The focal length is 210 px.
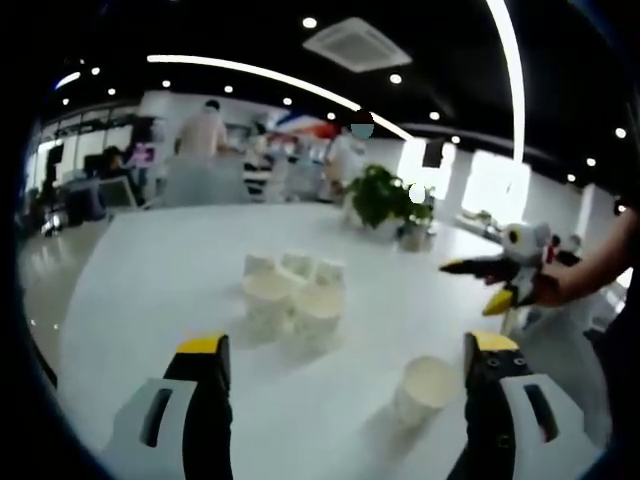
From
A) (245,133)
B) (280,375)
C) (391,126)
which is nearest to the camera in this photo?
(280,375)

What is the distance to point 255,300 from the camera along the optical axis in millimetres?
255

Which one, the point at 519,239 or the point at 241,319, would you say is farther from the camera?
the point at 241,319

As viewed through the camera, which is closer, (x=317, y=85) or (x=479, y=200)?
(x=317, y=85)

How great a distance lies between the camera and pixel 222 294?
0.353 metres

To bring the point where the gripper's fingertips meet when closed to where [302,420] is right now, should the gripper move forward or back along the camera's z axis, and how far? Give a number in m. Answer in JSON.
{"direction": "forward", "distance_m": 0.053}

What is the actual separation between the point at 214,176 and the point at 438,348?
3.754ft

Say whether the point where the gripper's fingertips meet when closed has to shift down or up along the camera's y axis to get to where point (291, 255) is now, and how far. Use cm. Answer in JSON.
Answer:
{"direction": "up", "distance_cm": 3.2}

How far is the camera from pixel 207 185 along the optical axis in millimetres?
893

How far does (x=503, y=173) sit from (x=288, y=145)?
5343mm

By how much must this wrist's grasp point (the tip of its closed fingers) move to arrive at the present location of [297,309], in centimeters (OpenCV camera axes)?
(-5.0, 2.8, 12.9)

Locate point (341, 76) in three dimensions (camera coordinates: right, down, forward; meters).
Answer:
(0.024, -3.145, 3.052)

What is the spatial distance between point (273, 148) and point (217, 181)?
4.392 meters

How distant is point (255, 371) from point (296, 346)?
0.078 meters

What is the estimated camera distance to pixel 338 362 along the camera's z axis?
275 millimetres

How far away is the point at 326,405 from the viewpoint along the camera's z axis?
204 millimetres

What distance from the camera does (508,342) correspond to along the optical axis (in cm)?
6.9

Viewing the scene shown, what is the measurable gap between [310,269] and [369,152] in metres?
6.181

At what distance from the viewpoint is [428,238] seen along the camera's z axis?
0.860 m

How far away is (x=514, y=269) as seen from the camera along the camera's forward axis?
266 millimetres

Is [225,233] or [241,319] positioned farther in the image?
[225,233]

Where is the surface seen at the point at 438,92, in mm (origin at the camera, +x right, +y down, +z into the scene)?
(1703, -2655, 2699)

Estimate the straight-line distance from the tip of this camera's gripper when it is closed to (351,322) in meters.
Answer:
0.260

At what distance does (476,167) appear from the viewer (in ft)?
13.768

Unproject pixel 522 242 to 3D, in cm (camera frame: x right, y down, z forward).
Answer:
(27.8, -0.5, 23.8)

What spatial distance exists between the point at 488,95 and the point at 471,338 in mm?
3860

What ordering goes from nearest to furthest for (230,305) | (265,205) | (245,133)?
(230,305) < (265,205) < (245,133)
